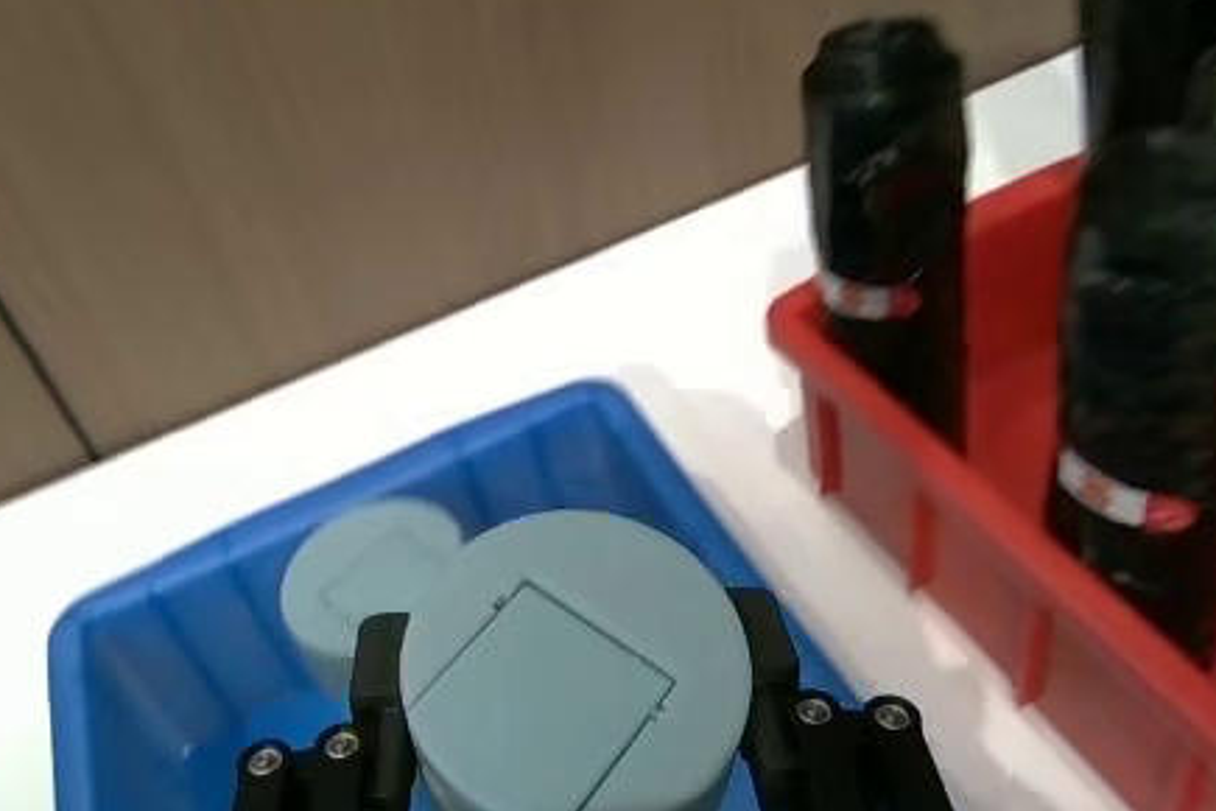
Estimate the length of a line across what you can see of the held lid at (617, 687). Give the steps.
Physical size ≈ 5.0 cm
Endpoints: (404, 705), (750, 677)
Size in pixels = √((750 - 404)² + (705 - 677)²) = 347 px
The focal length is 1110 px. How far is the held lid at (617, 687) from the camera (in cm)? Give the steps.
Depth = focal length × physical size / size in pixels = 1110 × 5.0 / 347 = 16.0 cm
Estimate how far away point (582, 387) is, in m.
0.336
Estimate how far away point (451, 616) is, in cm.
16.5
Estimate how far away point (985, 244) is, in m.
0.360
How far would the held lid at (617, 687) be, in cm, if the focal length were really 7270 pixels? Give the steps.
Depth = focal length × physical size / size in pixels = 7270 × 5.0 / 347 = 104.8 cm
